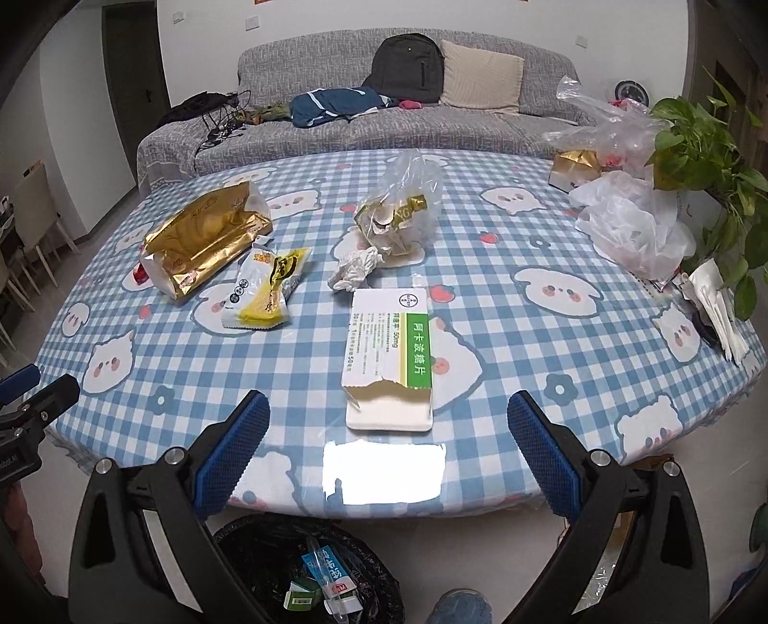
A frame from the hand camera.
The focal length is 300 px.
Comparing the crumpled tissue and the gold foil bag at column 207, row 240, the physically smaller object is the crumpled tissue.
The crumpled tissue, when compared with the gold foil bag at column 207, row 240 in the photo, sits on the right.
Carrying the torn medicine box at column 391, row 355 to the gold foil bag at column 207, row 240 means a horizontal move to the left in the frame.
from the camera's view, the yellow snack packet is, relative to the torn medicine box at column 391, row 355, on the left.
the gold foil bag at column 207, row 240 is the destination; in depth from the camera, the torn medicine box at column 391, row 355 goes farther
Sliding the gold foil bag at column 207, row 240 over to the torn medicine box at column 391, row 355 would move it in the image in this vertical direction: down.
